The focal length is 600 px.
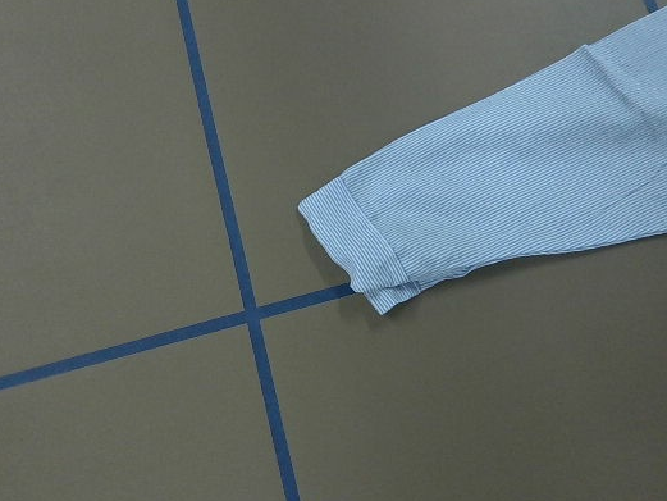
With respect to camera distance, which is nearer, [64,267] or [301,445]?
[301,445]

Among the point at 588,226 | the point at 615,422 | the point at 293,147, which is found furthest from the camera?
the point at 293,147

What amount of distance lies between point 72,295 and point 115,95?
0.175m

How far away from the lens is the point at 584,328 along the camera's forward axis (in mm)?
452

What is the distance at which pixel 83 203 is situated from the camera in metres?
0.505

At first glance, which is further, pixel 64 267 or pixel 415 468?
pixel 64 267

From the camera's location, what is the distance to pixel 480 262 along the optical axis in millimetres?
457

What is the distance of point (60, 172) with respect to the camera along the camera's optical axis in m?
0.512

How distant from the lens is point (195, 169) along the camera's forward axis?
0.504 meters

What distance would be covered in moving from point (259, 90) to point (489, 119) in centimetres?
19.8

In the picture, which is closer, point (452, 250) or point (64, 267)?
point (452, 250)

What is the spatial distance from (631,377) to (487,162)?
20.0 centimetres

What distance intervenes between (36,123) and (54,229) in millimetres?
99

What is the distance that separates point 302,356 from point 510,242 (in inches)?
7.28

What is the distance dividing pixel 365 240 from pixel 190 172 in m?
0.161

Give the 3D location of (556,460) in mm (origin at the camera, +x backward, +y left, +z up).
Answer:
(-435, -164, -154)

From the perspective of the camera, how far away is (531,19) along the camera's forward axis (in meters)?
0.510

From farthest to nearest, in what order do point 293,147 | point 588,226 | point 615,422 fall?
point 293,147, point 588,226, point 615,422

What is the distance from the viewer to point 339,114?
1.655ft

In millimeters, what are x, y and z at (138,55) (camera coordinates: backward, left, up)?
(-530, 172, 172)

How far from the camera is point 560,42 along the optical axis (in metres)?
0.503

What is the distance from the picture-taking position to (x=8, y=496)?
1.507 ft

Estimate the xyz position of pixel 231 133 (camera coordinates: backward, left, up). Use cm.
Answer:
(-50.8, 8.7, 9.9)
